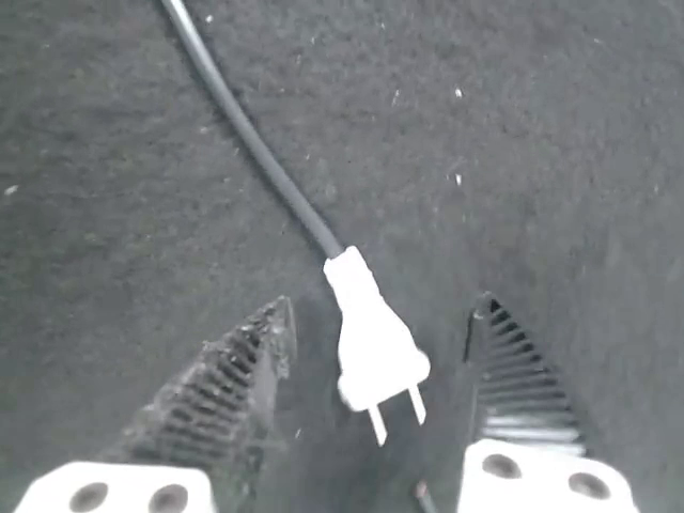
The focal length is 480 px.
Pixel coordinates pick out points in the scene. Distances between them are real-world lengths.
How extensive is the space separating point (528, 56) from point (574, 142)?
0.095ft

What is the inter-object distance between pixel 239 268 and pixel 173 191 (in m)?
0.026

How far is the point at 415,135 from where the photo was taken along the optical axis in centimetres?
13.3

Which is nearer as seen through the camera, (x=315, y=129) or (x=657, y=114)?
(x=315, y=129)

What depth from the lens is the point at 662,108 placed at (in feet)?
0.486

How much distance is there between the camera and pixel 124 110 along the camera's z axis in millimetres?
117

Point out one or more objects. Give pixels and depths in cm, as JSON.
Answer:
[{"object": "black table", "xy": [534, 129], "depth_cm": 14.0}, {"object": "white plug", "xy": [377, 353], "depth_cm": 12.4}]

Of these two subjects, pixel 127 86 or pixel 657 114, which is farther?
pixel 657 114

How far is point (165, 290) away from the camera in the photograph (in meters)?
0.126

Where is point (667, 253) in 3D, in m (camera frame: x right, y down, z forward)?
(0.107, 0.001, 0.157)

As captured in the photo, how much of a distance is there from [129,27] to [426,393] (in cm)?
12.6

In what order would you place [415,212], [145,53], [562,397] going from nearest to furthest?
[562,397]
[145,53]
[415,212]

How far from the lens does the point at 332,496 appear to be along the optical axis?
145 millimetres

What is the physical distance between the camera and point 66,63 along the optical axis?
0.372ft

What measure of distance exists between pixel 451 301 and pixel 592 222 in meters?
0.051

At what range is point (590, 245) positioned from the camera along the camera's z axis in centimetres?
15.0

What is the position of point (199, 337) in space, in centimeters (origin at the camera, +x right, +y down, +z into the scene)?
(-3.6, 2.3, 12.9)

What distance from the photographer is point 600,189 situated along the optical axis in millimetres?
148
